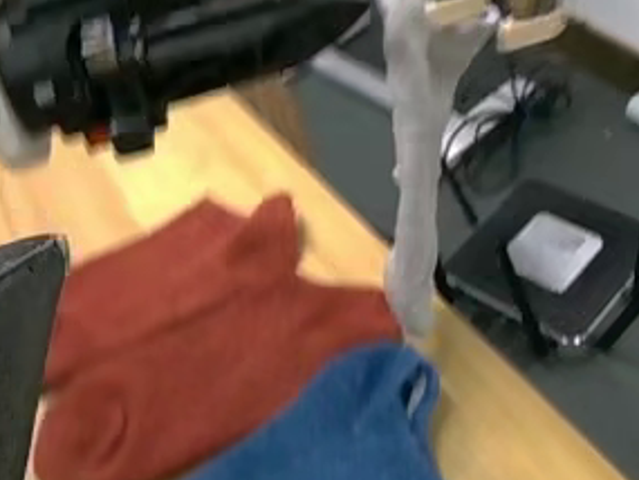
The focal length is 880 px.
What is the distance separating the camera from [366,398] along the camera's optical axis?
40.5 cm

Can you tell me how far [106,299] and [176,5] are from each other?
0.270 meters

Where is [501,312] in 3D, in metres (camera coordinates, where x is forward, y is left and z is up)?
(1.178, -0.240, -0.095)

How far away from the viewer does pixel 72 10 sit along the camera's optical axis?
10.07 inches

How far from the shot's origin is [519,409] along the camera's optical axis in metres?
0.397

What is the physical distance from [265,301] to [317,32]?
228 millimetres

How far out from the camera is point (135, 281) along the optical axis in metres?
0.504

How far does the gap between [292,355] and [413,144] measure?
14.0 cm

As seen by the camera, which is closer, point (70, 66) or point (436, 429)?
point (70, 66)

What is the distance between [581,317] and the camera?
111.7 centimetres

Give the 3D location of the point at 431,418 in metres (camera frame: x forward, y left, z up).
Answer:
(0.403, -0.050, -0.079)

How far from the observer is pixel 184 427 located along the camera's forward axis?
422mm

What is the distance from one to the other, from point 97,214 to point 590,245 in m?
0.793

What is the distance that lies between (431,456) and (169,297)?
179 millimetres

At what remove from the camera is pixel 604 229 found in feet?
3.907

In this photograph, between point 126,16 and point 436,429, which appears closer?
point 126,16

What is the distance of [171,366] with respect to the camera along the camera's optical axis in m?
0.453

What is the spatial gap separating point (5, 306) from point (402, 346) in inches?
13.06

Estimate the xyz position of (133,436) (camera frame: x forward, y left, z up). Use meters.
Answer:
(0.424, 0.089, -0.093)

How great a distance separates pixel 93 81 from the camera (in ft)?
0.840
